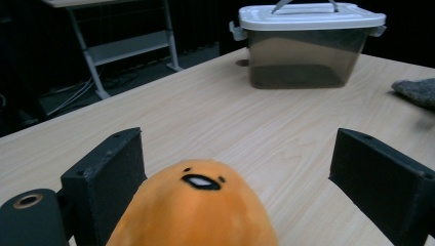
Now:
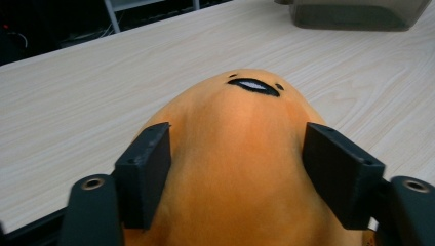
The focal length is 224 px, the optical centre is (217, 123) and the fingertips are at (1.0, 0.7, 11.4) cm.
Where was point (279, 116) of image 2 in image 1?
[218, 208]
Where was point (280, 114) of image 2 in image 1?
[219, 206]
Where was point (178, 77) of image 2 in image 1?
[148, 146]
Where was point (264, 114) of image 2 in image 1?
[205, 209]
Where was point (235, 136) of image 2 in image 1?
[181, 233]
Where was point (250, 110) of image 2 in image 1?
[195, 207]
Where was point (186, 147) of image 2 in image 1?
[144, 235]
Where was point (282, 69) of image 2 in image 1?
[241, 131]
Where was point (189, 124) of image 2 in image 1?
[149, 213]
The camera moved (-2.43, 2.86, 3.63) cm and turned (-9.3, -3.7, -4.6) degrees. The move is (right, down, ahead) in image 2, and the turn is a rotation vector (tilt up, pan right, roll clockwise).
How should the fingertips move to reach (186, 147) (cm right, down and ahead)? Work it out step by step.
Match in image 1: (144, 235)
Lens distortion: small
Corrected for the turn = (144, 235) rotated by (9.3, 3.7, 4.6) degrees = (157, 186)
Parallax in y = 186 - 147 = 39 px
Pixels from centre = 186 - 123 = 63 px
Depth = (focal length · move down - pixels from centre · move ahead) / parallax = (224 · 2.86 - 63 · 3.63) / 39 = (640.64 - 228.69) / 39 = 411.95 / 39 = 10.6 cm
Right of the camera = (x - centre x) · depth / focal length = (186 - 217) · 10.6 / 224 = -1.5 cm
Down from the camera = (y - centre y) · depth / focal length = (147 - 123) · 10.6 / 224 = 1.1 cm
Offset = (right, down, depth) - fingertips = (-1.5, 1.1, 10.6) - (1.0, 0.7, 11.4) = (-2.5, 0.4, -0.8) cm
Would the fingertips close on that exact spot? maybe
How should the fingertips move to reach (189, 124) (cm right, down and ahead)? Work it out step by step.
Match in image 1: (149, 213)
Lens distortion: small
Corrected for the turn = (149, 213) rotated by (9.3, 3.7, 4.6) degrees = (162, 167)
Parallax in y = 167 - 124 = 43 px
Pixels from centre = 167 - 123 = 44 px
Depth = (focal length · move down - pixels from centre · move ahead) / parallax = (224 · 2.86 - 44 · 3.63) / 43 = (640.64 - 159.72) / 43 = 480.92 / 43 = 11.2 cm
Right of the camera = (x - centre x) · depth / focal length = (189 - 217) · 11.2 / 224 = -1.4 cm
Down from the camera = (y - centre y) · depth / focal length = (124 - 123) · 11.2 / 224 = 0.0 cm
Offset = (right, down, depth) - fingertips = (-1.4, 0.0, 11.2) - (1.0, 0.7, 11.4) = (-2.4, -0.7, -0.2) cm
Would the fingertips close on that exact spot? maybe
